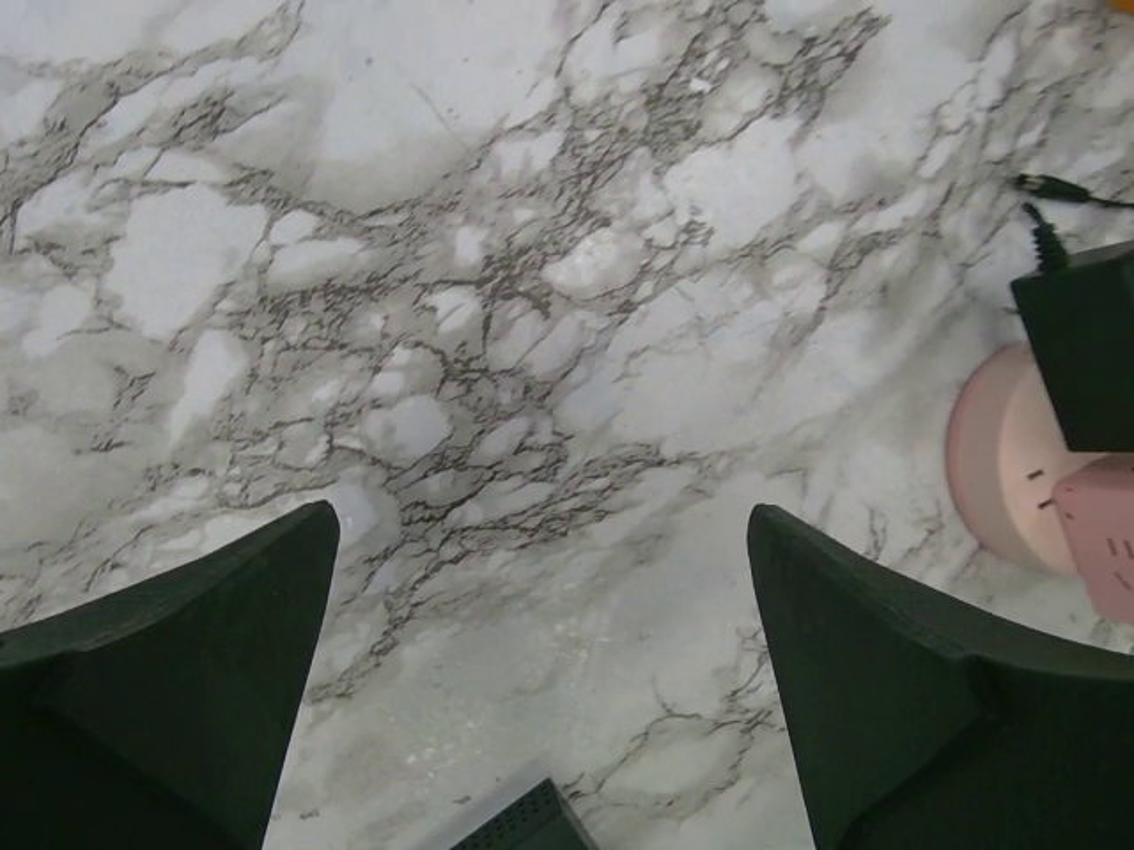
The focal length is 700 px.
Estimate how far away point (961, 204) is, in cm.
29.7
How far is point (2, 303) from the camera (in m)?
0.226
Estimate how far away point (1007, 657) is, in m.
0.069
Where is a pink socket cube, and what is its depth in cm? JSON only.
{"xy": [1095, 494], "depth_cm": 25.6}
